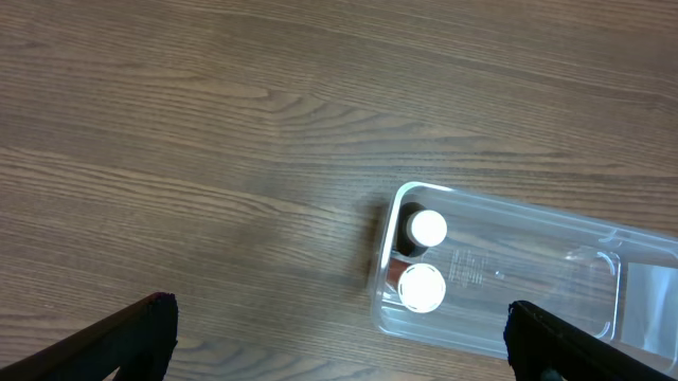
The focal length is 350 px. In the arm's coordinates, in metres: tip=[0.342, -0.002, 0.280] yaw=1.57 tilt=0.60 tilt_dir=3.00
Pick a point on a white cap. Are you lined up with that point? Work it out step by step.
White cap: at (422, 287)
Going straight down, the gripper lands at: (313, 257)
Error right in the image: about 0.074 m
Error up in the image: about -0.013 m
Image right, in the arm's axes = (cos(yaw), sin(yaw)) = (cos(1.57), sin(1.57)) = (0.001, 1.000)
Image up, in the arm's axes = (-sin(yaw), cos(yaw)) = (-1.000, 0.001)
Move = error right * image right + error up * image up = 0.074 * (0.001, 1.000) + (-0.013) * (-1.000, 0.001) = (0.013, 0.074) m
Target = tip + move = (0.342, -0.002) + (0.013, 0.074) = (0.355, 0.072) m
Distance to move = sqrt(0.013^2 + 0.074^2) = 0.075 m
Lined up (within 0.02 m)? 0.075 >= 0.02, so no
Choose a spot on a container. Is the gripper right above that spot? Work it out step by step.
Container: at (521, 252)
Going straight down, the gripper lands at: (313, 257)
Error right in the image: about 0.244 m
Error up in the image: about 0.007 m
Image right, in the arm's axes = (cos(yaw), sin(yaw)) = (cos(1.57), sin(1.57)) = (0.001, 1.000)
Image up, in the arm's axes = (-sin(yaw), cos(yaw)) = (-1.000, 0.001)
Move = error right * image right + error up * image up = 0.244 * (0.001, 1.000) + 0.007 * (-1.000, 0.001) = (-0.007, 0.244) m
Target = tip + move = (0.342, -0.002) + (-0.007, 0.244) = (0.335, 0.242) m
Distance to move = sqrt((-0.007)^2 + 0.244^2) = 0.244 m
Lined up (within 0.02 m)? 0.244 >= 0.02, so no
